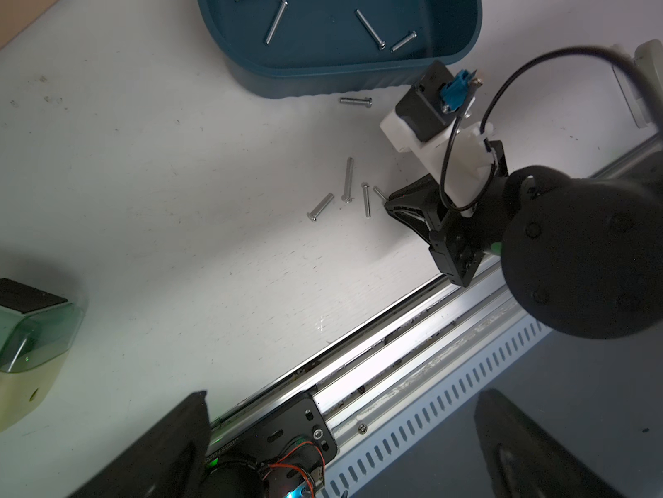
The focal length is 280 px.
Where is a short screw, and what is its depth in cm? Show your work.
Position in the image: (349, 101)
Edge pixels: (339, 102), (371, 102)
Apparent span = 371 - 339 = 32 px
True span ~ 3.4 cm
Depth = focal length * true span / apparent span = 280 * 3.4 / 32 = 29.8 cm
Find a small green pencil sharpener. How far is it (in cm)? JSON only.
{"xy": [15, 325], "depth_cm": 17.7}
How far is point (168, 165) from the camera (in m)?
0.247
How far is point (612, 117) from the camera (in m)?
0.401
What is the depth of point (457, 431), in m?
0.332
